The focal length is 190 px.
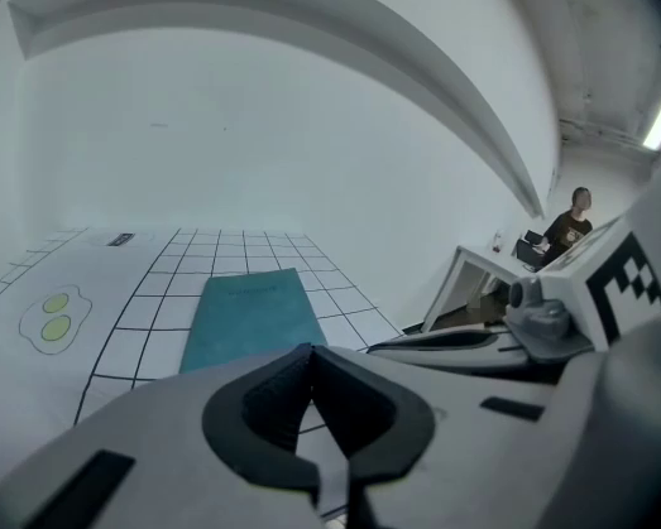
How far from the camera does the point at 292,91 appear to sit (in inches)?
15.89

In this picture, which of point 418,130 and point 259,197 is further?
point 418,130

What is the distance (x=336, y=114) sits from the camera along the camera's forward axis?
48.8 centimetres

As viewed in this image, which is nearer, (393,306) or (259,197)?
(259,197)

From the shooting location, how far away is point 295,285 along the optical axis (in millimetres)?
280

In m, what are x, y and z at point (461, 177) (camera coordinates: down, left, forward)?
(-0.467, -0.737, 0.898)

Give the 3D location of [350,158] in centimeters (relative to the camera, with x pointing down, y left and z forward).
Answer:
(-35.1, -7.3, 57.9)

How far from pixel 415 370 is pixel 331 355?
4.3 centimetres

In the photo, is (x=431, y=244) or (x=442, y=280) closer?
(x=431, y=244)

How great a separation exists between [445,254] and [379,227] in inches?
26.13

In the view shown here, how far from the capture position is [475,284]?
74.36 inches

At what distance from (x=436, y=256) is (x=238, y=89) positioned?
1240mm

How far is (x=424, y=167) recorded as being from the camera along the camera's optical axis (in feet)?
2.434

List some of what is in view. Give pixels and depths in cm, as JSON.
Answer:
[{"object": "notebook", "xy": [245, 318], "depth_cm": 21.3}]

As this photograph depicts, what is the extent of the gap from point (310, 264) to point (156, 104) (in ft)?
1.885

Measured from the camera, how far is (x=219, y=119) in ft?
1.186

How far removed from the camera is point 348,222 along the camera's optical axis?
697mm

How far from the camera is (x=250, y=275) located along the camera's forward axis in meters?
0.294
